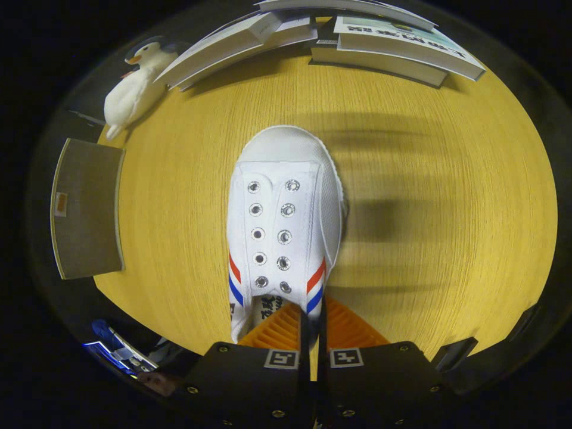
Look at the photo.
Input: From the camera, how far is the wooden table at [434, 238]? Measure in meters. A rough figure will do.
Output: Along the camera's viewing axis, the wooden table at [434, 238] is 0.14 meters out.
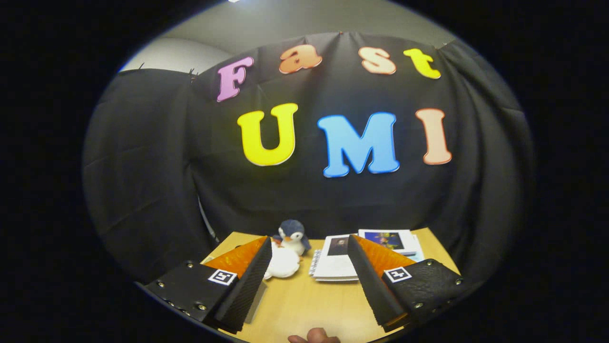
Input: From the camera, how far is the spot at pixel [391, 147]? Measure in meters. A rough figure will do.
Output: Along the camera's viewing axis, the spot at pixel [391, 147] is 0.62 meters out.
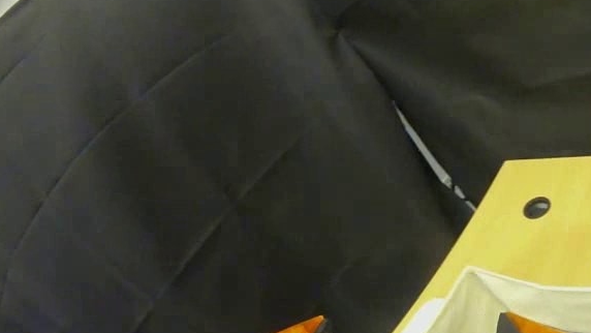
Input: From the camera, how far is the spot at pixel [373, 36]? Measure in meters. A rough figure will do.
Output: Along the camera's viewing axis, the spot at pixel [373, 36] is 0.84 meters out.
